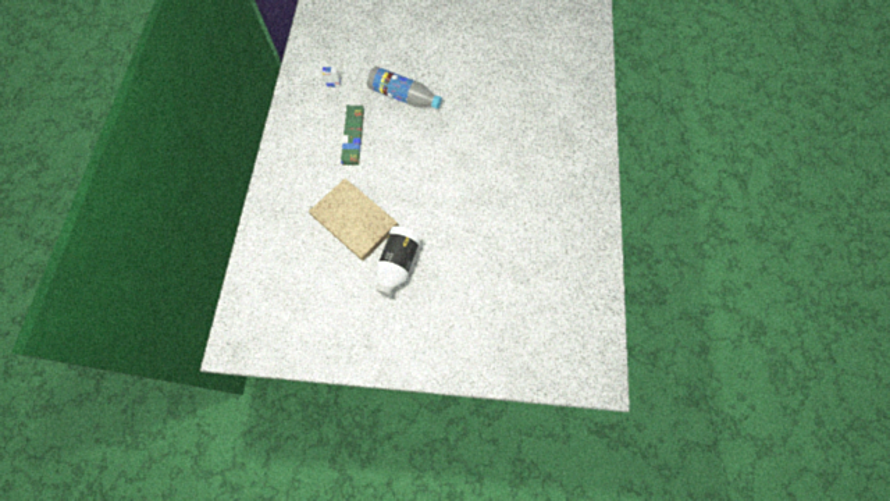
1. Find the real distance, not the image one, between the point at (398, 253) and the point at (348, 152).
29.4 cm.
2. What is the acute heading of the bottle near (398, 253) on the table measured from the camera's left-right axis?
72°.
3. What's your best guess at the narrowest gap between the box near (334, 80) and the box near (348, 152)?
7.1 cm.
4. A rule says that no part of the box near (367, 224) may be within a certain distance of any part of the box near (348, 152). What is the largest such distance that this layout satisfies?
4.5 cm.
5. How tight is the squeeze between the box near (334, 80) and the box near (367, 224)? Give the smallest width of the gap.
26.7 cm.
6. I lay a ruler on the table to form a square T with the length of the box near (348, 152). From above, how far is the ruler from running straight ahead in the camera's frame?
89°.
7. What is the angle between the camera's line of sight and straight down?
21°.
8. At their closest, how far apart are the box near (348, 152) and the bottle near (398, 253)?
19.2 cm.
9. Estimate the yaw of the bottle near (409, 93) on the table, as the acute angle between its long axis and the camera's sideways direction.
25°.
